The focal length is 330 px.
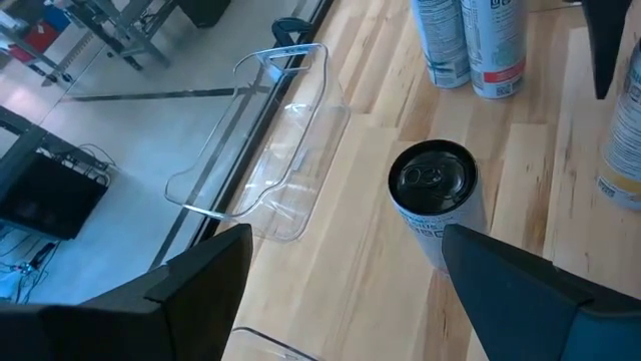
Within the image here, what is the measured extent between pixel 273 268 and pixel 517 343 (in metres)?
0.36

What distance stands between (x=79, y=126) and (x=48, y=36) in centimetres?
117.1

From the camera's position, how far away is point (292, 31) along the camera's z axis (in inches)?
25.19

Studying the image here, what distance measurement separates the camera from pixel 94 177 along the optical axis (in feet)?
8.41

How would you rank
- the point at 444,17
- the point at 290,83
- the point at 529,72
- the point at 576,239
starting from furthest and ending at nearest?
the point at 290,83 > the point at 529,72 > the point at 444,17 > the point at 576,239

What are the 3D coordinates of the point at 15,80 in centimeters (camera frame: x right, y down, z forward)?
(-348.5, -116.0, 364.7)

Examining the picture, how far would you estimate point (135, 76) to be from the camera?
349.6 cm

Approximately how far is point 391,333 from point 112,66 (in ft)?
15.43

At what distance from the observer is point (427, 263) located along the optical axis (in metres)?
0.33

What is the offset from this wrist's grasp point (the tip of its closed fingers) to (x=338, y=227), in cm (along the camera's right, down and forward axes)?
(0.9, 3.5, 28.9)

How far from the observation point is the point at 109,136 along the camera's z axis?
302.0cm

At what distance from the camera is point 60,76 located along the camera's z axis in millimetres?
3784

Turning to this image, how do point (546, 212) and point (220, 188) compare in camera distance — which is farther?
point (220, 188)

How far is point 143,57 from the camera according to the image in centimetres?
359.1

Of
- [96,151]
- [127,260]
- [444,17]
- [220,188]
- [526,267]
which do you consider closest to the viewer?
[526,267]

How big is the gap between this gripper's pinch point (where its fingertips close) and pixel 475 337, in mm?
240

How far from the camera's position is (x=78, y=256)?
2.27 m

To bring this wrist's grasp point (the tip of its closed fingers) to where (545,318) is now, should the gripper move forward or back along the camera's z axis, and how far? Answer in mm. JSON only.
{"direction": "back", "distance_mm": 45}

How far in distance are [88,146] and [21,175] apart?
1.07m

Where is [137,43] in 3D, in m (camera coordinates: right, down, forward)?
(-1.861, -1.402, 3.233)

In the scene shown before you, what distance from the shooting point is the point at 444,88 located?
0.43 meters

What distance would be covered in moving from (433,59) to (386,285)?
0.27m

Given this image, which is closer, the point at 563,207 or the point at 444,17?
the point at 563,207

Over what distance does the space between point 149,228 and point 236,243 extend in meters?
2.27

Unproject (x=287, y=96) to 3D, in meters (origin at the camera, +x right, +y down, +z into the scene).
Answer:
(-0.062, -0.153, 0.577)

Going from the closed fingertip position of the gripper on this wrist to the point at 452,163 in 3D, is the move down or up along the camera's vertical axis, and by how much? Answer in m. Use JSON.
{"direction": "up", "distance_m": 0.031}
